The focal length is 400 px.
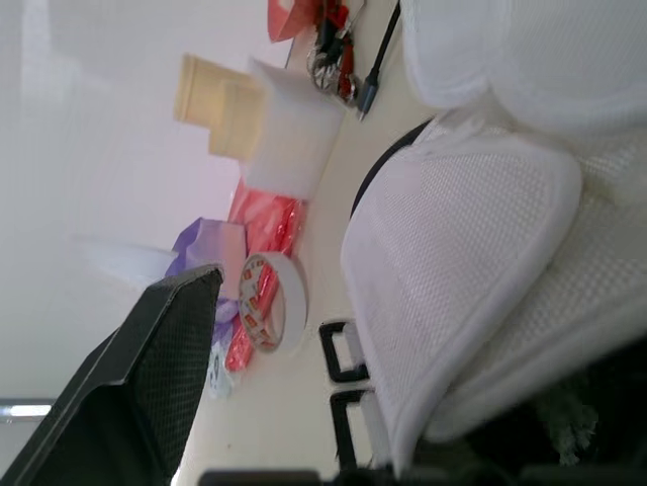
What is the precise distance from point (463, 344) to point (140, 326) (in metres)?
0.05

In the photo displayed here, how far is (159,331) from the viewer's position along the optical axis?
6.7 cm

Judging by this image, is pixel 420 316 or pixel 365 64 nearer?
pixel 420 316

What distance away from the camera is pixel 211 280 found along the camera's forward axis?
95 mm

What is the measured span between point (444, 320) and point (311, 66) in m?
0.27

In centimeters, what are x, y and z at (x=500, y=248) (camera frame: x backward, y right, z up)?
(-6.7, 3.0, 0.0)

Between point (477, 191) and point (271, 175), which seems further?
point (271, 175)

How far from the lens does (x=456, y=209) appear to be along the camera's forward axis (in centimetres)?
8.3

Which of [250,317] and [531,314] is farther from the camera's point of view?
[250,317]

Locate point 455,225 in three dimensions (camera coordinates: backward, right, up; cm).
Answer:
(-8.1, 2.7, 0.4)

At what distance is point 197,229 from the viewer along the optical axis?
392mm

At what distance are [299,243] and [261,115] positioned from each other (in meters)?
0.10

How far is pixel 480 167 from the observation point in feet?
0.27

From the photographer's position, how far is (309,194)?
0.996ft

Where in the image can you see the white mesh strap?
[456,264]

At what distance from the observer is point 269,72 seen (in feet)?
0.92

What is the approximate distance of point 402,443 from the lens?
6.5 cm

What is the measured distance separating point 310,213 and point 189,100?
5.39 inches
